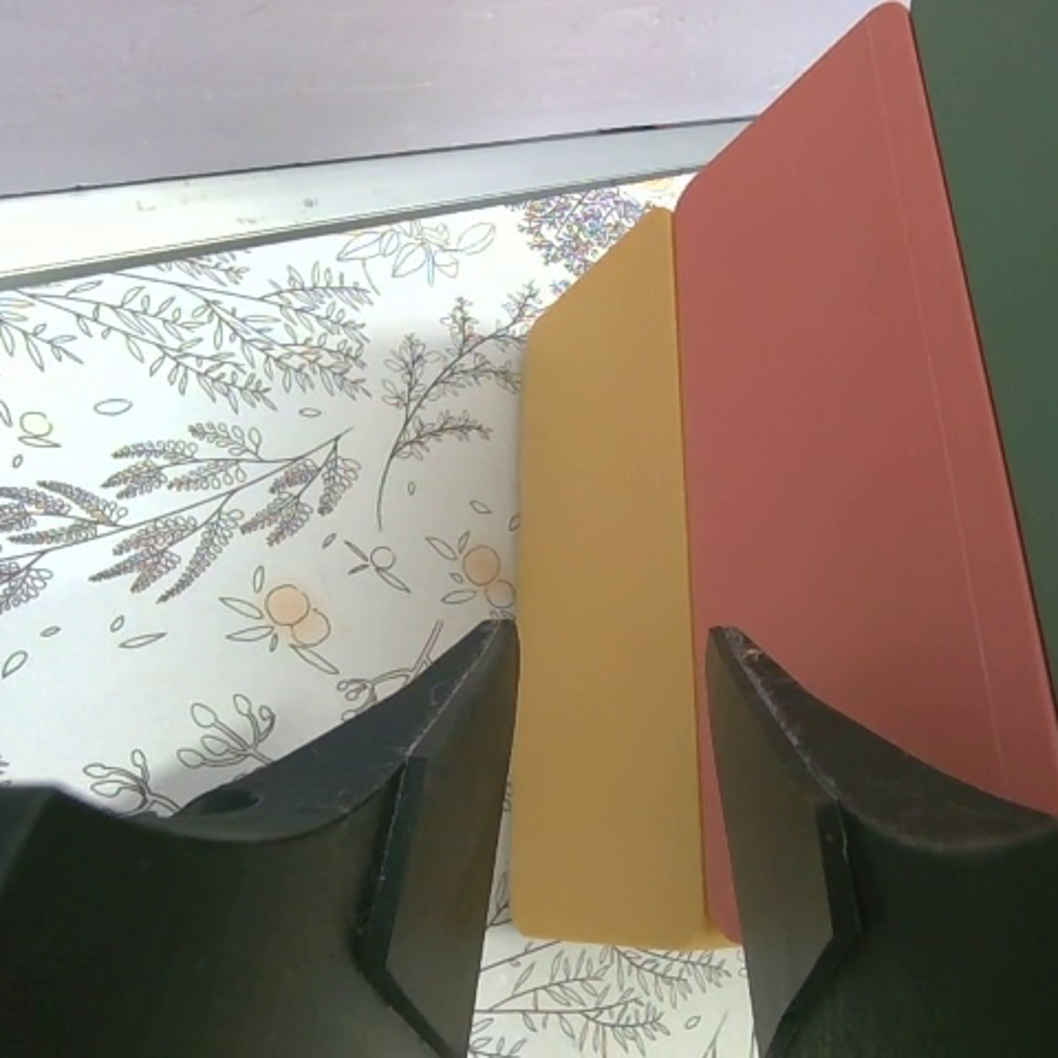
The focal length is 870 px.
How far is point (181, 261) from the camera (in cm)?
22.4
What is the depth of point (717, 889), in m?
0.17
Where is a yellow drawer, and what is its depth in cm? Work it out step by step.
Pixel: (602, 549)
Edge pixels: (571, 287), (621, 945)
Span in pixels = √((621 - 571)² + (945 - 287)²) = 660 px
True span ≈ 17.7 cm
Distance from the camera = focal length · true span / span in pixels = 870 · 17.7 / 660 = 23.3 cm
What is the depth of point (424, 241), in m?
0.28
